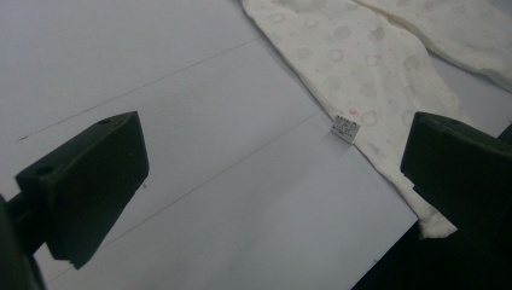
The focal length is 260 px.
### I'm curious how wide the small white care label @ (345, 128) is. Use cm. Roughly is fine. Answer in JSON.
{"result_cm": 2}

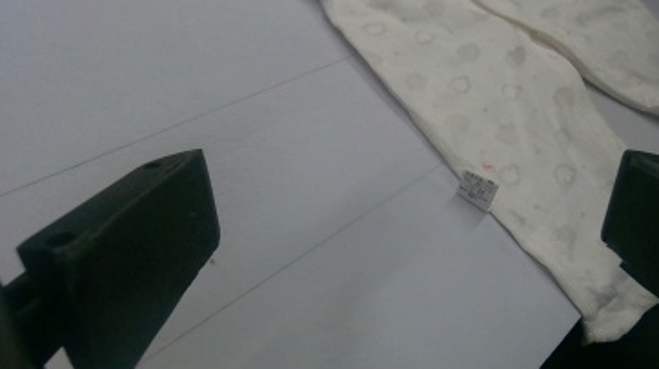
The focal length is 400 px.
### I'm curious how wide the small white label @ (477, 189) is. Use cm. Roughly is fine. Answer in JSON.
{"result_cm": 2}

